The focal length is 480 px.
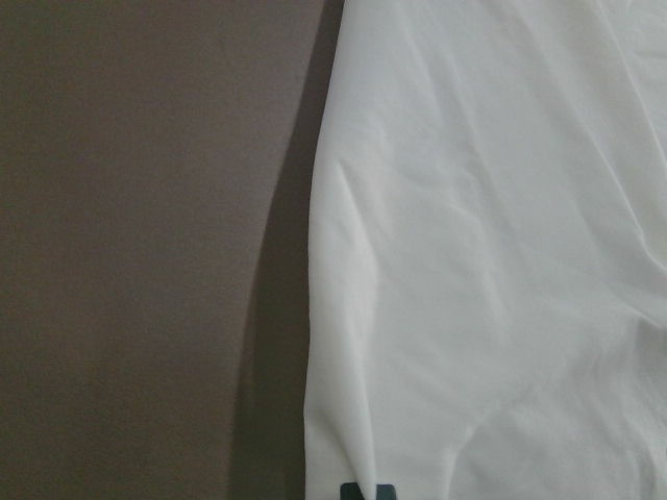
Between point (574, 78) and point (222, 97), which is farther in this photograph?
point (574, 78)

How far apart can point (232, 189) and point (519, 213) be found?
0.154 metres

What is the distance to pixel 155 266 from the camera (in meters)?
0.163

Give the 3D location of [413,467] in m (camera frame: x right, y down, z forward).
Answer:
(0.031, 0.084, 0.191)

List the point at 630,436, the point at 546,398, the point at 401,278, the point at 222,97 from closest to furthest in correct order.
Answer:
the point at 222,97
the point at 401,278
the point at 546,398
the point at 630,436

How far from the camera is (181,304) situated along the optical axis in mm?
164

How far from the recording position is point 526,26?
0.964ft

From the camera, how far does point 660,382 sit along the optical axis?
0.283m

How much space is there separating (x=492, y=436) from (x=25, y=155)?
211mm

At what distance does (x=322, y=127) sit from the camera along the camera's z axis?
207 millimetres

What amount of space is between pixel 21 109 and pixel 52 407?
92 mm

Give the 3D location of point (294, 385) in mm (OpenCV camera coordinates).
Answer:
(-15, 49, 178)

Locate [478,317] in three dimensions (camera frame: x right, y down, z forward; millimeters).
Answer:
(68, 30, 227)

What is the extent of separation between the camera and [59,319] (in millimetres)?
145

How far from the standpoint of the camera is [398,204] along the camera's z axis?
217 millimetres

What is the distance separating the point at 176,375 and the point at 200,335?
15 millimetres

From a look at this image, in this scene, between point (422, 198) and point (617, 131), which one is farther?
point (617, 131)

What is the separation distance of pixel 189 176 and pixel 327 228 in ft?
0.183

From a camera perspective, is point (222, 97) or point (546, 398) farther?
point (546, 398)

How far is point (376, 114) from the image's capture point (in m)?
0.222

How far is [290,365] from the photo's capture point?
0.179m

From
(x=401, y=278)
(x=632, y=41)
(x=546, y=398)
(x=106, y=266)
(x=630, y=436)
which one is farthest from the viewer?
(x=632, y=41)

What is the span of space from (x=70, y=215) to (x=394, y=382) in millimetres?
133
